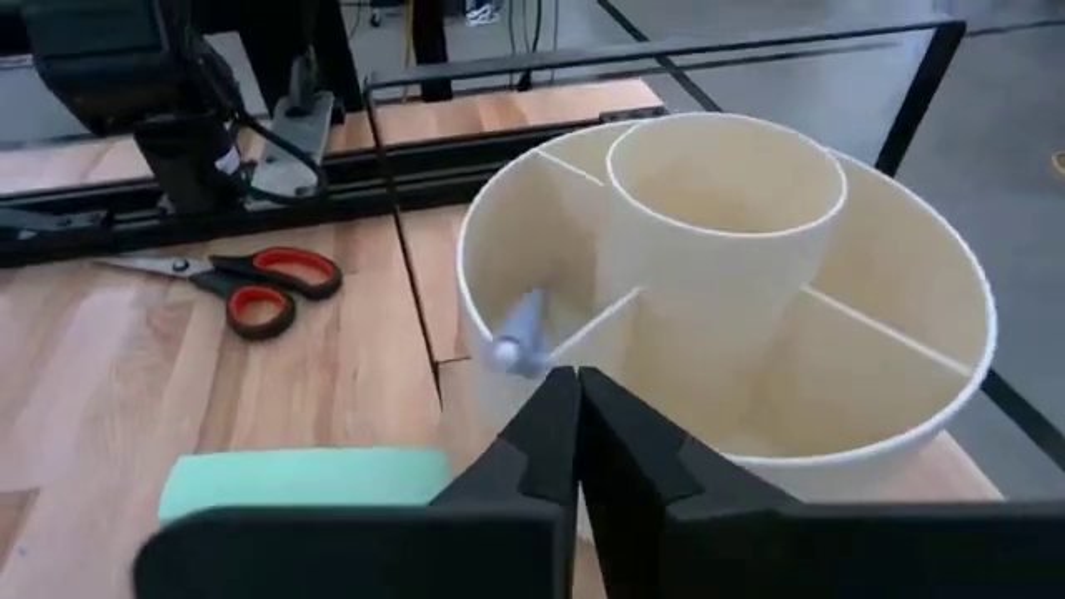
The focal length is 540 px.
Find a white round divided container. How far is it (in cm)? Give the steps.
Position in the image: (762, 285)
Edges: (459, 236), (990, 357)
Size in pixels = √((990 − 459)² + (357 − 236)²) = 545 px
Physical size ≈ 14.6 cm
Distance from the camera = focal length × physical size / size in pixels = 540 × 14.6 / 545 = 14.5 cm
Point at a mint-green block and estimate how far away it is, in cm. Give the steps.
Position in the image: (353, 475)
Edges: (163, 490), (449, 470)
Size in pixels = √((449 − 163)² + (490 − 470)²) = 287 px
Physical size ≈ 10.7 cm
Distance from the camera = focal length × physical size / size in pixels = 540 × 10.7 / 287 = 20.1 cm
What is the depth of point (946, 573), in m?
0.04
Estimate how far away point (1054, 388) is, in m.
1.30
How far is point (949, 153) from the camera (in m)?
2.11
